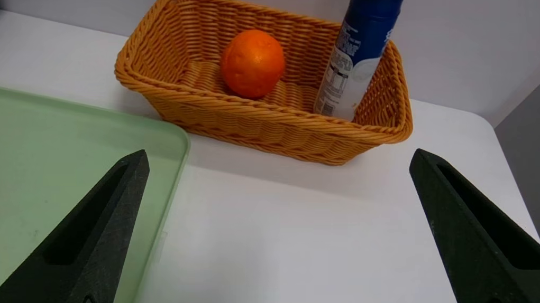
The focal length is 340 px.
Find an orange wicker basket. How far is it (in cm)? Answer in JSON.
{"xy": [167, 68], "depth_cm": 41.1}
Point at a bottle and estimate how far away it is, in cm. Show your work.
Position in the image: (374, 10)
Edges: (338, 35), (381, 55)
Span in the image = sqrt((381 - 338)^2 + (55 - 35)^2) = 47 px
True span: about 4.5 cm
Depth = focal length * true span / span in the image = 340 * 4.5 / 47 = 32.6 cm
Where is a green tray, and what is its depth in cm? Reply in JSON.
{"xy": [33, 145], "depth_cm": 35.4}
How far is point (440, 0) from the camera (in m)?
0.399
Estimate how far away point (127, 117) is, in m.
0.384
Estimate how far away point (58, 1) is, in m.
0.470
